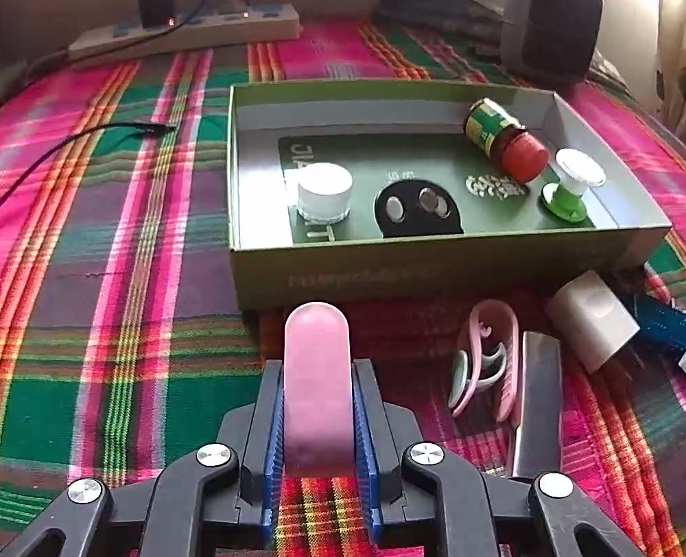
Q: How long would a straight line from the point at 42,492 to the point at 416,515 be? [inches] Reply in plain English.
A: About 5.3 inches apart.
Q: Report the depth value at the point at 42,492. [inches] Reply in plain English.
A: Estimated at 4.4 inches.
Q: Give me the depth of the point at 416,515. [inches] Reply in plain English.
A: Its depth is about 2.6 inches.
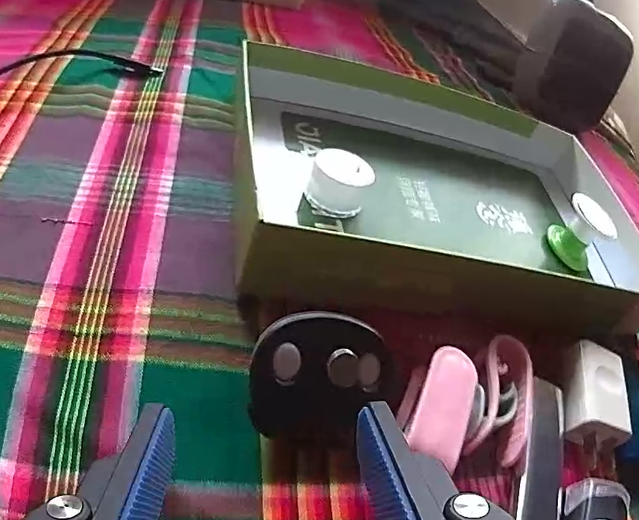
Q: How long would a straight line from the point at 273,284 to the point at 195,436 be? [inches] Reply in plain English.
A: About 2.3 inches apart.
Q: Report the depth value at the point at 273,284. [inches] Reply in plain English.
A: Estimated at 6.3 inches.
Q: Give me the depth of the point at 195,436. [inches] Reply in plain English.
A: Its depth is about 5.0 inches.
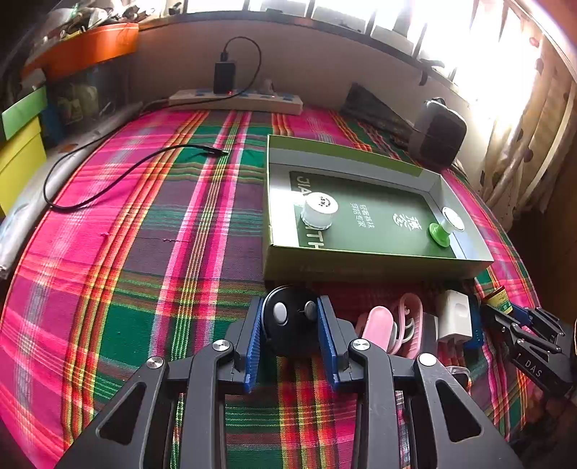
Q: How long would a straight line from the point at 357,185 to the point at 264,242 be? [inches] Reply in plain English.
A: About 5.8 inches apart.
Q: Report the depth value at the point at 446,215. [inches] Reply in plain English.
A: Estimated at 7.4 inches.
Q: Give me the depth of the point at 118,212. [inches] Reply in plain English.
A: Its depth is about 6.0 inches.
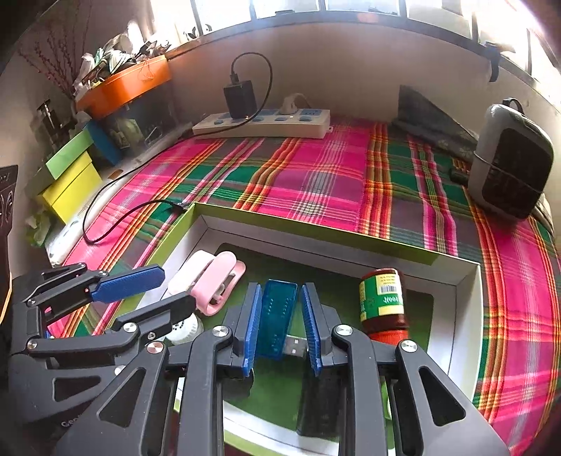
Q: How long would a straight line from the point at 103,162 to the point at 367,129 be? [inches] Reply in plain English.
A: About 24.2 inches apart.
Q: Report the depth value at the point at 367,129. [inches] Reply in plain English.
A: Estimated at 12.3 inches.
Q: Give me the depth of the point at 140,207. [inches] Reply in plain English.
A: Its depth is about 9.8 inches.
